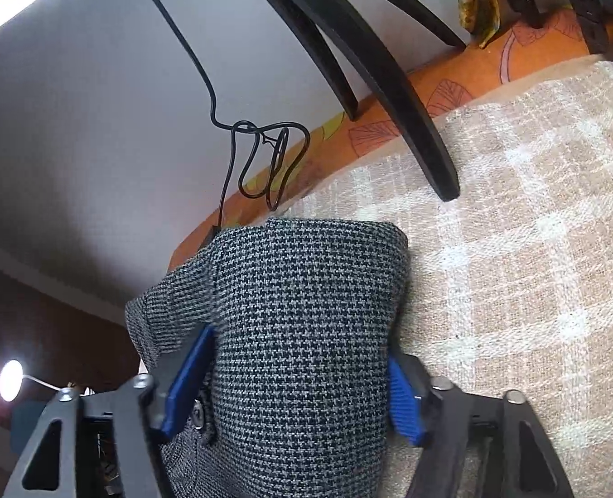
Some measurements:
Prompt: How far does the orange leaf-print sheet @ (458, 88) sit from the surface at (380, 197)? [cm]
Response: 8.1 centimetres.

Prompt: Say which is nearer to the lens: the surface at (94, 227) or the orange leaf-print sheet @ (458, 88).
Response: The orange leaf-print sheet @ (458, 88).

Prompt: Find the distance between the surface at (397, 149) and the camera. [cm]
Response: 13.7 centimetres.

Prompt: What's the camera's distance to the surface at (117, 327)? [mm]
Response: 1296 millimetres.

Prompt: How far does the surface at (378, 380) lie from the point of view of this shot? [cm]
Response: 8.3 centimetres.

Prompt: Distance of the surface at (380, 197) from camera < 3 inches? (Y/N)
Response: N.

